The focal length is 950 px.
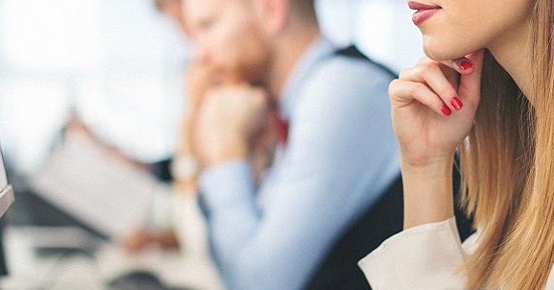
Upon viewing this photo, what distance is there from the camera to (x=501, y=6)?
3.37ft

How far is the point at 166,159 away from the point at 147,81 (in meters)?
8.39

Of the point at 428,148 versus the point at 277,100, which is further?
the point at 277,100

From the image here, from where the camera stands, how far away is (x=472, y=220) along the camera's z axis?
1.47 meters

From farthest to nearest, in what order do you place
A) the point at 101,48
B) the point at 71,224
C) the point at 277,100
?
the point at 101,48 → the point at 71,224 → the point at 277,100

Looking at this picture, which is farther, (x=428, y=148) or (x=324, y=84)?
(x=324, y=84)

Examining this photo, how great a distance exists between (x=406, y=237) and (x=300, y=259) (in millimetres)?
632

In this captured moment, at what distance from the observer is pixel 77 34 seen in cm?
1181

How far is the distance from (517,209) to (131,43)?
11184mm

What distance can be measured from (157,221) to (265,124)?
1.98 meters

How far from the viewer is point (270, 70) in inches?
93.9

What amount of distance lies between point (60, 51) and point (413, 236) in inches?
430

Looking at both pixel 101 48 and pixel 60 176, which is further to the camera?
pixel 101 48

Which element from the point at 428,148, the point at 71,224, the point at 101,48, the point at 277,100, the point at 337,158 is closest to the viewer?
the point at 428,148

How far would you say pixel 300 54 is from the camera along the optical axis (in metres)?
2.34

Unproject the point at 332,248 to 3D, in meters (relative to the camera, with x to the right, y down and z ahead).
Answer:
(0.11, 0.21, 1.93)

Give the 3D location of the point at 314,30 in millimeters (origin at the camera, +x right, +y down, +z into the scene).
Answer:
(93, -284, 2343)

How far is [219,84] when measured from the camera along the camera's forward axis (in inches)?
103

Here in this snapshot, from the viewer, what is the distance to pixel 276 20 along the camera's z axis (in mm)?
2322

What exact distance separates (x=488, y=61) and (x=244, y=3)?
1.19 meters

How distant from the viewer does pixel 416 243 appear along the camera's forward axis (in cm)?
126

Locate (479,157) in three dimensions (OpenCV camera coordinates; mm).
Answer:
(273, 16, 1278)

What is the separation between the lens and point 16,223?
6.41 metres
